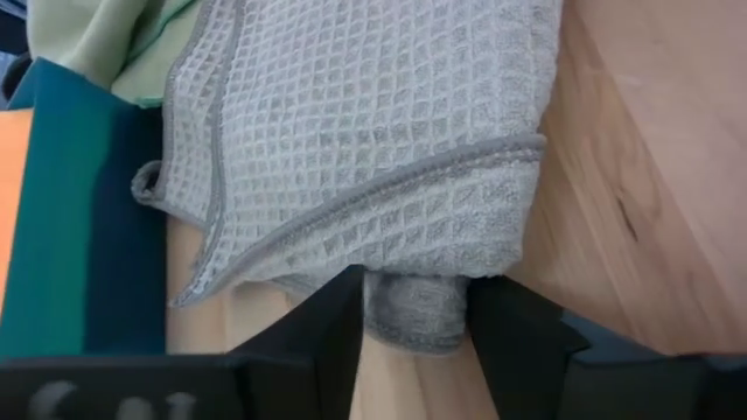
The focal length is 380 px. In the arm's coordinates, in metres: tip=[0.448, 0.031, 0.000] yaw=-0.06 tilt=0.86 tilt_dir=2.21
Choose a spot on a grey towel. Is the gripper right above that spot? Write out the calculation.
Grey towel: at (414, 314)
Going straight down, the gripper lands at: (411, 279)
Offset right in the picture ≈ 0.004 m
Offset up in the picture ≈ -0.010 m
Picture right, in the arm's axes = (cos(yaw), sin(yaw)) = (cos(-0.06), sin(-0.06)) = (0.998, -0.060)
Picture up, in the arm's axes = (-sin(yaw), cos(yaw)) = (0.060, 0.998)
Move = offset right · picture right + offset up · picture up = 0.004 · (0.998, -0.060) + (-0.010) · (0.060, 0.998) = (0.003, -0.010) m
New position = tip + move = (0.448, 0.031) + (0.003, -0.010) = (0.451, 0.021) m
Distance to move = √(0.003² + (-0.010)²) = 0.010 m
Lined up (within 0.02 m)? 0.010 < 0.02, so yes
